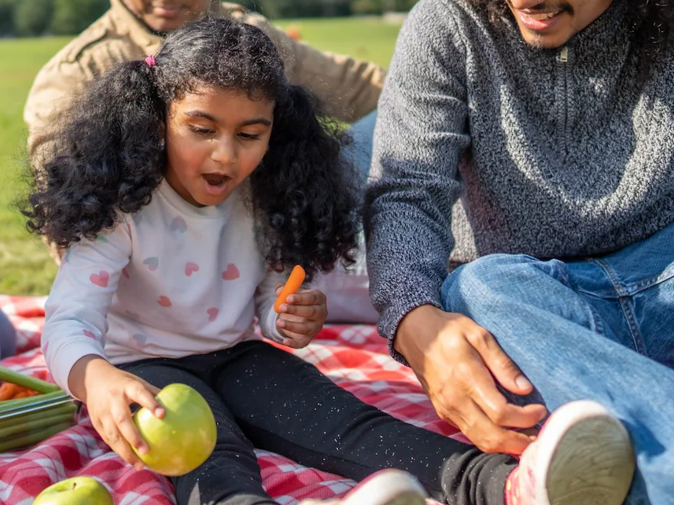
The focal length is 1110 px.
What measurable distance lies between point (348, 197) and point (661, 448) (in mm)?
1499

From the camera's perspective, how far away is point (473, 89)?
342cm

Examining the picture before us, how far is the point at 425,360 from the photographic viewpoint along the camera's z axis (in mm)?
2911

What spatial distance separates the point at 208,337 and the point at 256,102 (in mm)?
747

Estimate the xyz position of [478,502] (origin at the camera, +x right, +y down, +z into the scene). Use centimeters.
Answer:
(35, 62, 281)

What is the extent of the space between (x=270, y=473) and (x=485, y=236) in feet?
3.46

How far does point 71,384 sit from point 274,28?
216 centimetres

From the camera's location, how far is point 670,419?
7.95 ft

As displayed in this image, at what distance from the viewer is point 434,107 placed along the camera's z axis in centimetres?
337

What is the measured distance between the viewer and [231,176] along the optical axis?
3247 mm

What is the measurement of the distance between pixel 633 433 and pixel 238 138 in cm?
140

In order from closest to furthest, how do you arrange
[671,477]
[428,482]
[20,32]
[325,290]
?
[671,477], [428,482], [325,290], [20,32]

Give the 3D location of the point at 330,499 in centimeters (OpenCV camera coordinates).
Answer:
(-2, 54, 245)

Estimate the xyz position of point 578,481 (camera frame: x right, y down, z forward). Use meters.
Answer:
(0.51, 0.49, 2.42)

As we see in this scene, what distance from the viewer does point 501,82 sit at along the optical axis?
3.39 metres

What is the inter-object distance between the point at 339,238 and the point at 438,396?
2.69 ft

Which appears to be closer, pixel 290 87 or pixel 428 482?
pixel 428 482

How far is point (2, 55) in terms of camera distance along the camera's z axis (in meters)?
37.2

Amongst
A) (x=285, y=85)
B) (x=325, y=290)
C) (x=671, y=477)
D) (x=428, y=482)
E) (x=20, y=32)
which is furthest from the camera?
(x=20, y=32)

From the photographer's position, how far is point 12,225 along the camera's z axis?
8.40m

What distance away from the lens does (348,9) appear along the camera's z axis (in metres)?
68.0

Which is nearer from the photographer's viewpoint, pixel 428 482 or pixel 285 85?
pixel 428 482

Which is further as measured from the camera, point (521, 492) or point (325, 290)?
point (325, 290)
